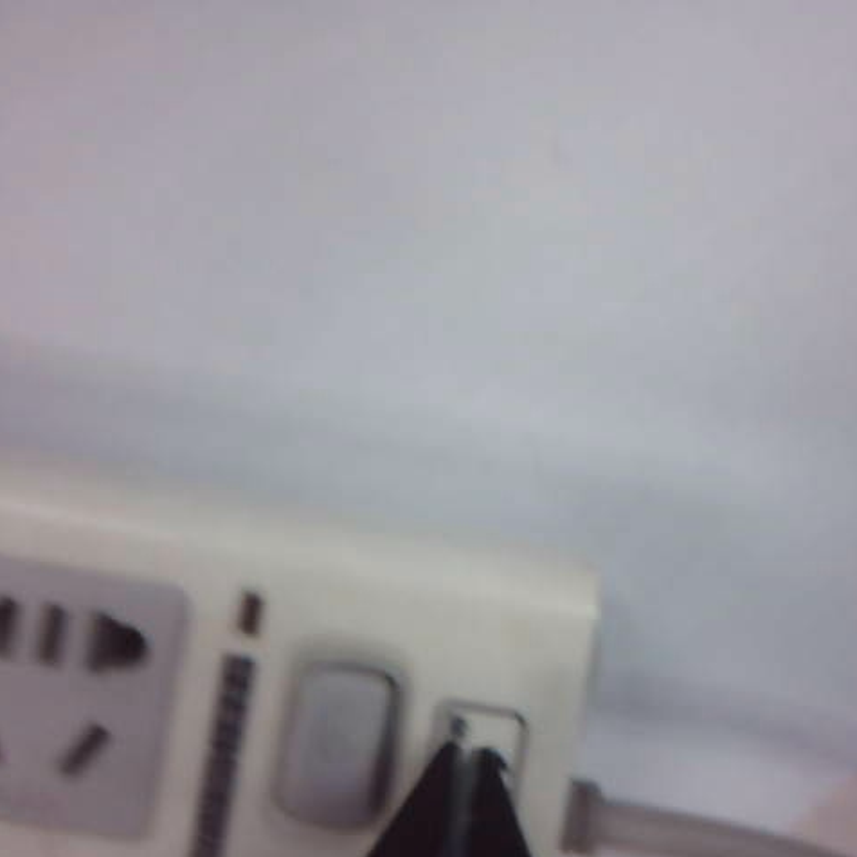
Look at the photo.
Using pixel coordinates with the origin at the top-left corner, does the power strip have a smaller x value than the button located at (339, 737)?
yes
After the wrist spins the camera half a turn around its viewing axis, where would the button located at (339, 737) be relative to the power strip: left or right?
left
